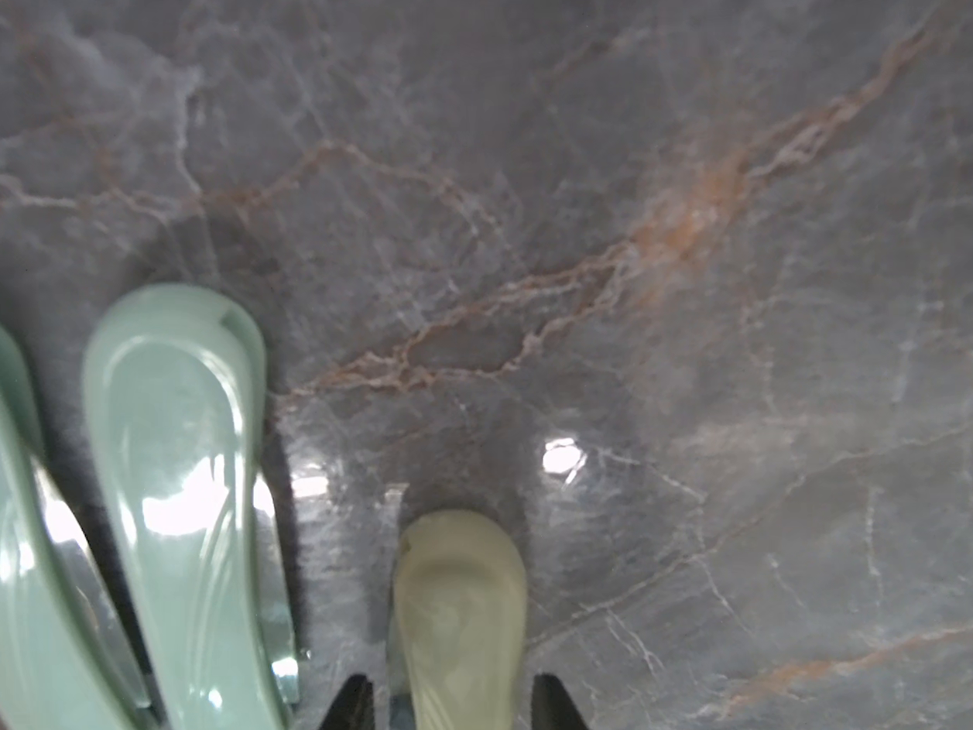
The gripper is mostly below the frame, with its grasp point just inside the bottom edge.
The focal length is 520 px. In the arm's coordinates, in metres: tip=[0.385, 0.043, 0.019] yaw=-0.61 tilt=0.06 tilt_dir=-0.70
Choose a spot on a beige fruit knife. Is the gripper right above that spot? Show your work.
Beige fruit knife: pixel (443, 665)
Where the gripper would land: (448, 707)
Offset right in the picture ≈ -0.001 m
Offset up in the picture ≈ 0.012 m
Picture right, in the arm's axes = (cos(yaw), sin(yaw)) = (cos(-0.61), sin(-0.61)) = (0.820, -0.573)
Picture up, in the arm's axes = (-sin(yaw), cos(yaw)) = (0.573, 0.820)
Move = offset right × picture right + offset up × picture up = -0.001 × (0.820, -0.573) + 0.012 × (0.573, 0.820) = (0.006, 0.010) m
Target = tip + move = (0.385, 0.043) + (0.006, 0.010) = (0.391, 0.053) m
Length of the move = √(0.006² + 0.010²) = 0.012 m
Lined up (within 0.02 m)? 0.012 < 0.02, so yes
